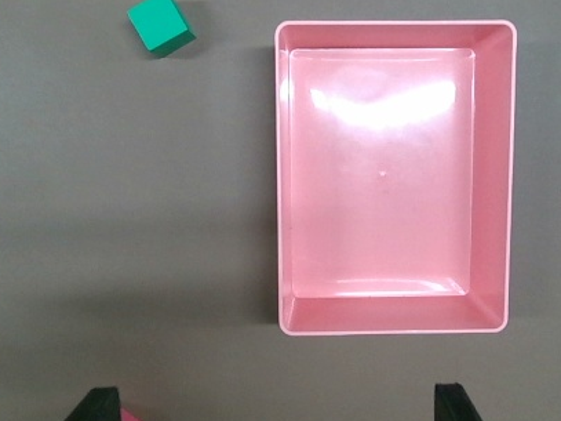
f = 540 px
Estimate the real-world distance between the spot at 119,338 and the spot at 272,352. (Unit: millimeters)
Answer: About 192 millimeters.
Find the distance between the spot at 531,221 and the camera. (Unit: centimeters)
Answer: About 63.0 centimeters.
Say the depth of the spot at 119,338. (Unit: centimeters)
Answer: About 68.3 centimeters.
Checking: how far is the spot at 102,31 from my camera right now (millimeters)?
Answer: About 629 millimeters.
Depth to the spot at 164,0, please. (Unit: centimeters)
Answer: About 57.5 centimeters.
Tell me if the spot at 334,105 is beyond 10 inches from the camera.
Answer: Yes.
